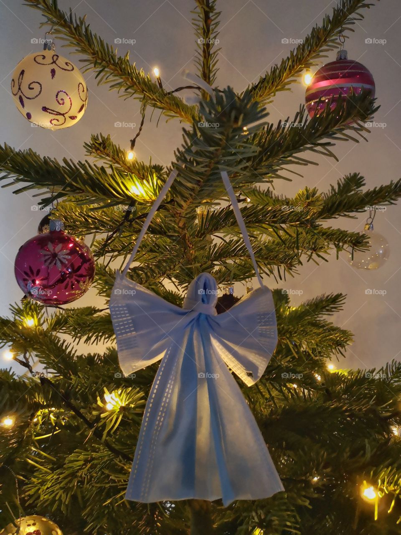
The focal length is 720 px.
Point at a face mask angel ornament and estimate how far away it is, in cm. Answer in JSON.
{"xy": [198, 384], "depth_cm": 44.1}
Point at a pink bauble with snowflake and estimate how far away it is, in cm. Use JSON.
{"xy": [54, 267], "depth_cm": 52.1}
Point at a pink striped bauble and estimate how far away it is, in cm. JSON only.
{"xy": [337, 84], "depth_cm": 61.7}
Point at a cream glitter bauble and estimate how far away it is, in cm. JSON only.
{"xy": [49, 90], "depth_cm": 58.3}
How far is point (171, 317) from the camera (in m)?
0.445
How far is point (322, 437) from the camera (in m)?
0.493
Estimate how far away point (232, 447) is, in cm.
43.3
